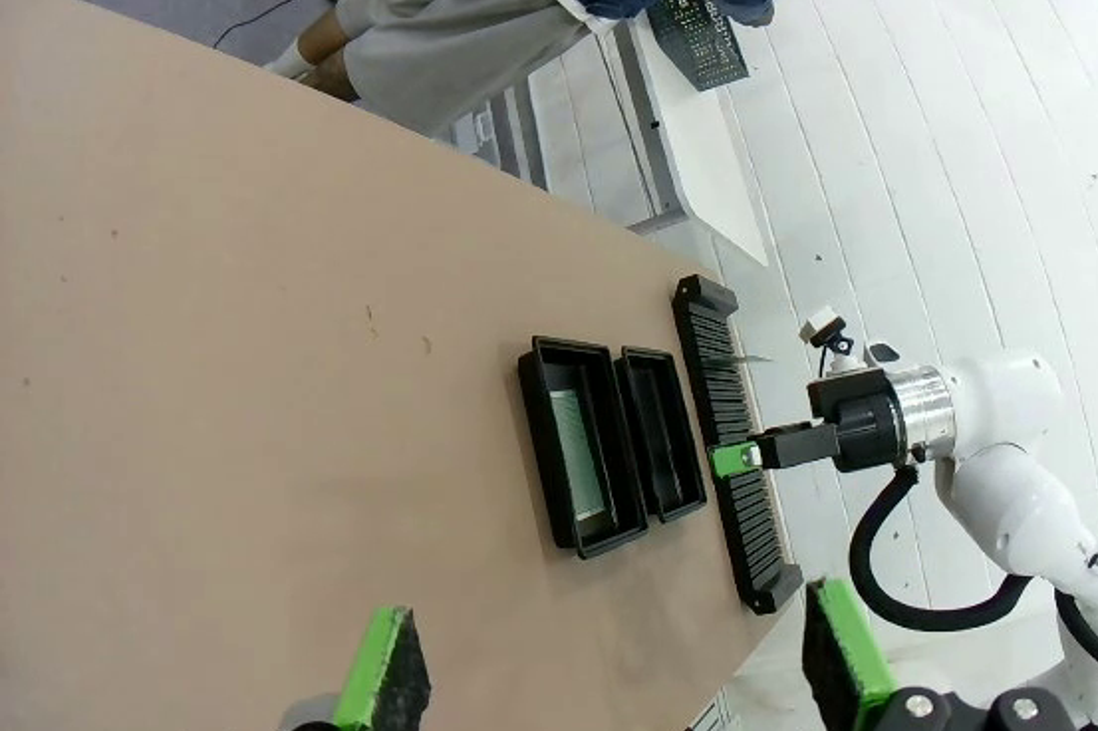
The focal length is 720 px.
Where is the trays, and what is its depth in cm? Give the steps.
Pixel: (596, 449)
Edges: (559, 341), (604, 551)
Span in the image = √((604 − 559)² + (551 − 341)²) = 215 px
Real span ≈ 18.8 cm
Depth = focal length × real span ÷ span in the image = 720 × 18.8 ÷ 215 = 63.0 cm
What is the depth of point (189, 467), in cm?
30.7
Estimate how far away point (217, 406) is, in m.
0.331
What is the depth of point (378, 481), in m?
0.425
